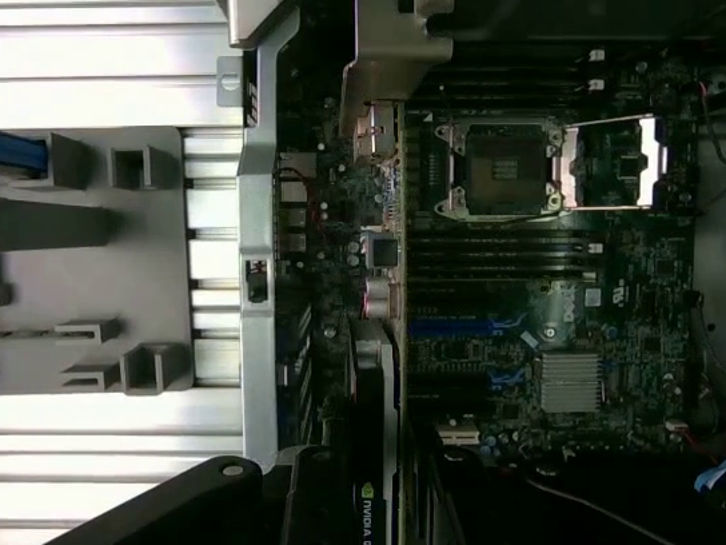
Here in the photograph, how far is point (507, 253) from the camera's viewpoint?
393 mm

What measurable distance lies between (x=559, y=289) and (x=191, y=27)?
1.129 feet

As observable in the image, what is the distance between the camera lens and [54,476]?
425mm

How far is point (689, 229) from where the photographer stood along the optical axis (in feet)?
1.295

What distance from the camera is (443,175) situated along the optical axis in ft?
1.274

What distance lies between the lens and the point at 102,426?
0.422m

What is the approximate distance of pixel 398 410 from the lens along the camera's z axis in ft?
0.487

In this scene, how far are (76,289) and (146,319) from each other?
6.0 centimetres

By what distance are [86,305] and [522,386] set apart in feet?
1.135

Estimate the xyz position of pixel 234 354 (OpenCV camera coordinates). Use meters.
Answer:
(-0.103, 0.065, 0.418)

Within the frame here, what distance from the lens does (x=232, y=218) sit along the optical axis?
0.408 metres

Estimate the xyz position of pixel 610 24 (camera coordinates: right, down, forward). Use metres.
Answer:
(0.168, -0.168, 0.355)

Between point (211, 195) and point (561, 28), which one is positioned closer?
point (561, 28)

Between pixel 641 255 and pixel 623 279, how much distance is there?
0.022m

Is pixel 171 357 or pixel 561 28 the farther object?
pixel 171 357

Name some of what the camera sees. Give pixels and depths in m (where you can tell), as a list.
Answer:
- gpu (389, 428): 0.147 m
- silver bracket (383, 60)

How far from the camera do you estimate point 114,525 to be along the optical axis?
0.267ft

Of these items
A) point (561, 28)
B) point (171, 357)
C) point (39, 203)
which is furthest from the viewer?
point (171, 357)
